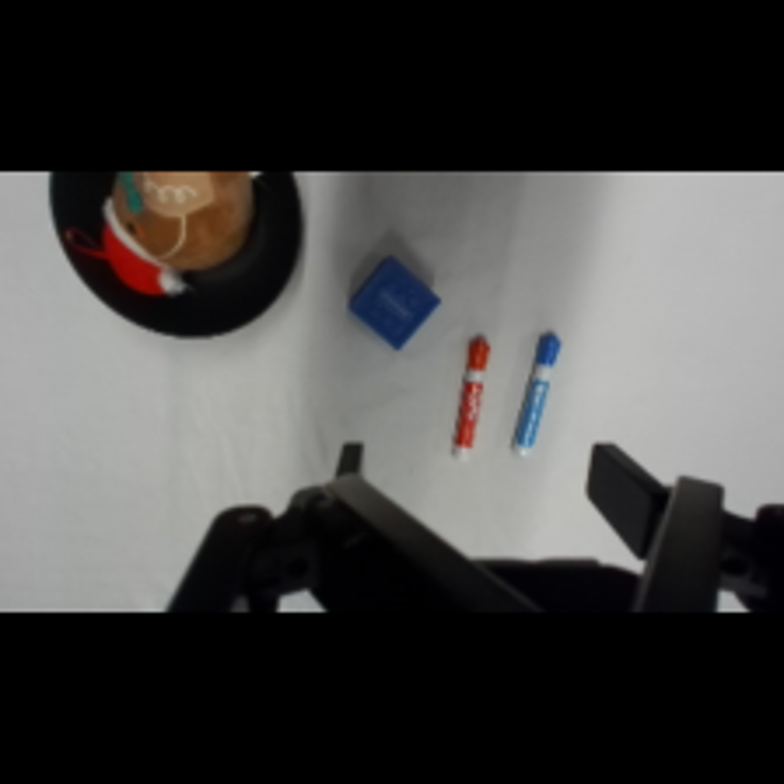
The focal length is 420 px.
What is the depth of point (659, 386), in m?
0.448
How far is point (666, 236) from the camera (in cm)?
40.7
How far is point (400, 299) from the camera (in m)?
0.351
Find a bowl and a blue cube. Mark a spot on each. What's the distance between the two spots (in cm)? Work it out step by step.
Bowl: pixel (194, 309), depth ≈ 35.5 cm
Blue cube: pixel (393, 302), depth ≈ 35.1 cm
Difference in the image plane ≈ 16.7 cm
Depth difference = 35.5 − 35.1 = 0.4 cm
Total distance = √(difference in the image plane² + depth difference²) = √(16.7² + 0.4²) = 16.7 cm
